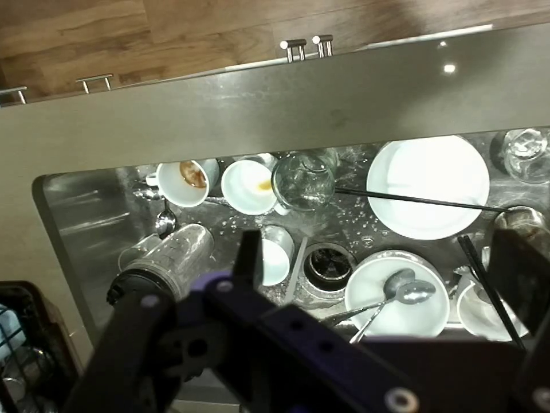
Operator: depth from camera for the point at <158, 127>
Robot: Approximately 20.3 inches
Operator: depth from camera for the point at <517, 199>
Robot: Approximately 22.7 inches
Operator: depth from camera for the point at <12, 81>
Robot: Approximately 67.3 inches
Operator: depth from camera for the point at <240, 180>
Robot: Approximately 26.3 inches
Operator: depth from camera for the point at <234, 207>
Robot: Approximately 26.6 inches
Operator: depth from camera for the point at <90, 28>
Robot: Approximately 60.0 inches
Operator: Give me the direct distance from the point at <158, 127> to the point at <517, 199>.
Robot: Approximately 19.5 inches
